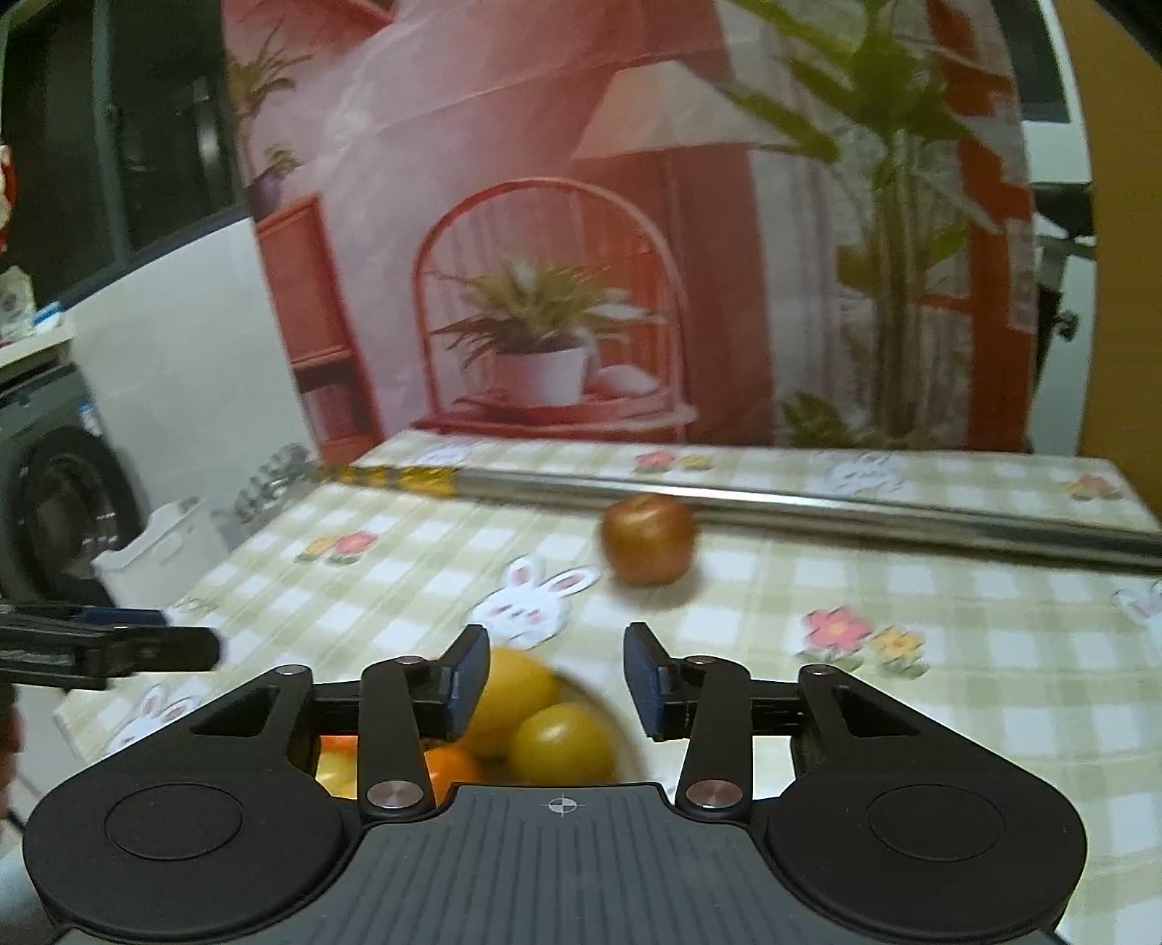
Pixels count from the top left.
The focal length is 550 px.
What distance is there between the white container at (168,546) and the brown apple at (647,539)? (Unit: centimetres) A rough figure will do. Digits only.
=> 118
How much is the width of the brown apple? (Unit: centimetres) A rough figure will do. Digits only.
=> 6
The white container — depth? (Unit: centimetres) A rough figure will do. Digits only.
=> 102
